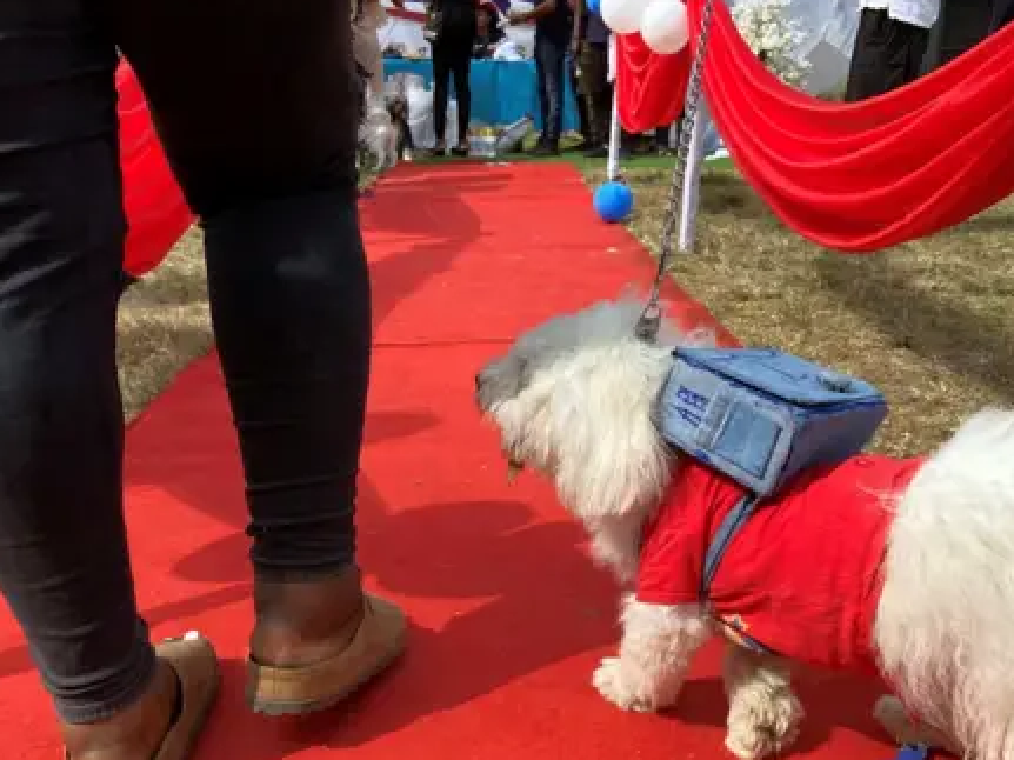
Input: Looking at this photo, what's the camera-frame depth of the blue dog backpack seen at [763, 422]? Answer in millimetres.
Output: 1154 millimetres
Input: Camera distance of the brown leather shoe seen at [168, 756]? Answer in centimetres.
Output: 117.3 centimetres
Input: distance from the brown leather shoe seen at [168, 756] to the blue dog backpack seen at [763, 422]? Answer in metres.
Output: 0.584 metres
